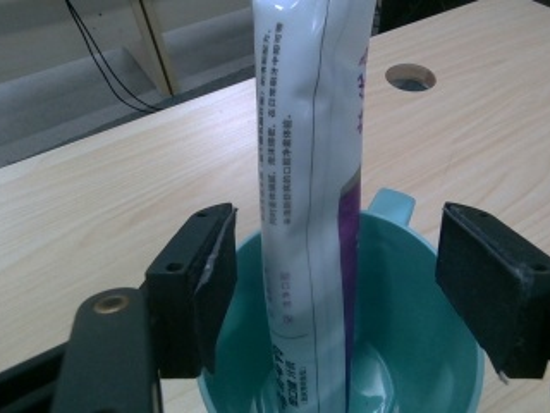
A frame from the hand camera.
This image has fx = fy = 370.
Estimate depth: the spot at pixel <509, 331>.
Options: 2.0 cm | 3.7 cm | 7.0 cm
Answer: 7.0 cm
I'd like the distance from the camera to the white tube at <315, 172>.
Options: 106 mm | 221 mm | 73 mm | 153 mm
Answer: 106 mm
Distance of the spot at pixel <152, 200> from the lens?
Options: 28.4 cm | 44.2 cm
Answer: 28.4 cm
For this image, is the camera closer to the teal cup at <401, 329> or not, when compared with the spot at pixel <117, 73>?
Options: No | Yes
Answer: Yes
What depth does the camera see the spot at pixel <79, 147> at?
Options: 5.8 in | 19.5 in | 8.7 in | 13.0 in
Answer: 13.0 in
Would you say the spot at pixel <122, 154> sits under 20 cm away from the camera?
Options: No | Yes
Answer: No
